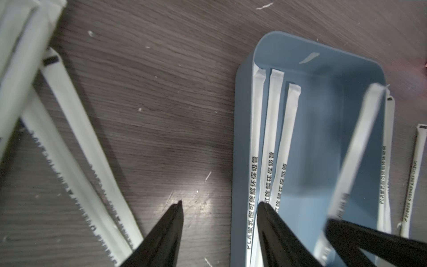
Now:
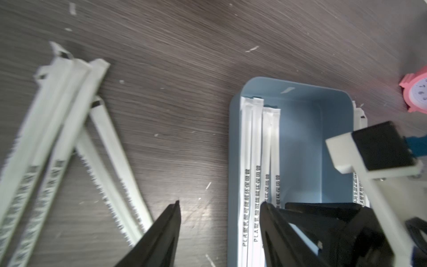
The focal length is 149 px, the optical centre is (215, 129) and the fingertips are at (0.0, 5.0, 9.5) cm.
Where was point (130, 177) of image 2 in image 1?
[104, 163]
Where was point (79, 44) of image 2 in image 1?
out of view
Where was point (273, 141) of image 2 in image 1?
[289, 123]
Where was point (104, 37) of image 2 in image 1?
out of view
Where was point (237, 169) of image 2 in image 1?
[244, 157]
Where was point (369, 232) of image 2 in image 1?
out of view
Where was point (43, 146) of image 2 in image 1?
out of view
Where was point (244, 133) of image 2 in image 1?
[253, 112]
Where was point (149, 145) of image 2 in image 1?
[131, 123]
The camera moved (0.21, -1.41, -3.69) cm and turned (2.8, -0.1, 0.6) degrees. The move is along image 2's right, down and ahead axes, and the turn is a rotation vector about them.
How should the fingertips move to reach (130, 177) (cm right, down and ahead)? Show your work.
In image 1: (104, 163)
Lens distortion: small
Corrected for the turn = (104, 163) rotated by (-2.8, 0.1, -0.6) degrees = (103, 172)
Parallax in x = 103 - 130 = -27 px
Pixels from centre = 103 - 215 = -112 px
Depth = (focal length × move right - pixels from centre × move ahead) / parallax = (149 × 0.21 - (-112) × (-3.69)) / (-27) = (31.29 - 413.28) / (-27) = -381.99 / (-27) = 14.1 cm
Right of the camera ≈ -8.1 cm
Down from the camera ≈ 4.3 cm
From the fingertips = (right, down, depth) - fingertips = (-8.1, 4.3, 14.1) - (0.0, 5.0, 9.5) = (-8.1, -0.7, 4.6) cm
Between the fingers? no
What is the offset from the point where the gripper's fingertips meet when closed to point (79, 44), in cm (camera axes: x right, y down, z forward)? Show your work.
In image 1: out of view, so can't triangulate
Depth by eye ≈ 13.4 cm
Right of the camera ≈ -12.3 cm
Down from the camera ≈ -7.1 cm
From the fingertips = (right, down, depth) - fingertips = (-12.3, -7.1, 13.4) - (0.0, 5.0, 9.5) = (-12.3, -12.1, 3.9) cm
Between the fingers? no
